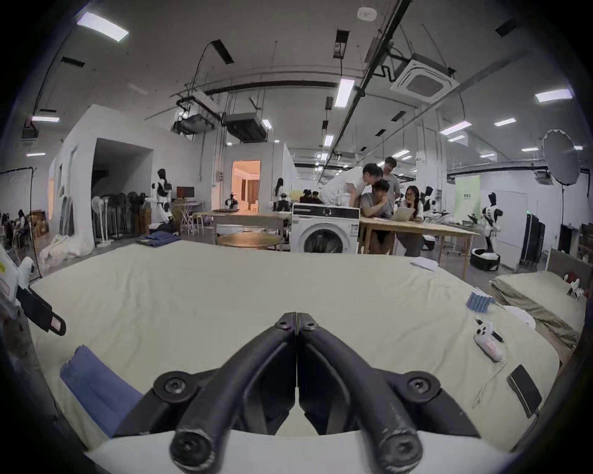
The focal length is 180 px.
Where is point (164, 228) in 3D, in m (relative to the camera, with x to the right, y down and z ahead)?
(-2.723, -0.179, 2.963)

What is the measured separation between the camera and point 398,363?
0.250 metres

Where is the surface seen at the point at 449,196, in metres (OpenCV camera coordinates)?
(5.339, -1.434, 4.489)

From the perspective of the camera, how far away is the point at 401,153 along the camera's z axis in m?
6.085

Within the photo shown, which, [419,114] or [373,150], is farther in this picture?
[373,150]

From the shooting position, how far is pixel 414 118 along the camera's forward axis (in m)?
4.285

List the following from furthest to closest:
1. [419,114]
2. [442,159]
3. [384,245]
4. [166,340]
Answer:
1. [442,159]
2. [419,114]
3. [384,245]
4. [166,340]

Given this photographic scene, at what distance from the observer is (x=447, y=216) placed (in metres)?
3.322

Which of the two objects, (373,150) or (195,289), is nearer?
(195,289)

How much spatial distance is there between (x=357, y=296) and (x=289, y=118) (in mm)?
8999

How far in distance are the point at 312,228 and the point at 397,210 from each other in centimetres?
104.8

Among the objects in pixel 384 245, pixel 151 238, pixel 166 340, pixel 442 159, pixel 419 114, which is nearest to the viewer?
pixel 166 340

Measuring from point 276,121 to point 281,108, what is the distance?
1.103 meters

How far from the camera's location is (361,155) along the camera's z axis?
26.973 feet

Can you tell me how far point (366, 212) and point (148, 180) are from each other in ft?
17.511

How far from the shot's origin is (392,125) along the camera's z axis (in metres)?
6.629

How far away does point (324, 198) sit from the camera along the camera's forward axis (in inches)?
81.40

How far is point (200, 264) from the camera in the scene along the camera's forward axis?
2.307 ft

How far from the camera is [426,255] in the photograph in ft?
10.344

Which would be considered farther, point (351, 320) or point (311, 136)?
point (311, 136)

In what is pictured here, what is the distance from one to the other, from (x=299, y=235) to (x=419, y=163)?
6.586 metres

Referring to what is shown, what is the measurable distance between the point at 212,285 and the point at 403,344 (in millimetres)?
584

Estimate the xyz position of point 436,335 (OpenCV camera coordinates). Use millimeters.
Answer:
(354, 250, 304)
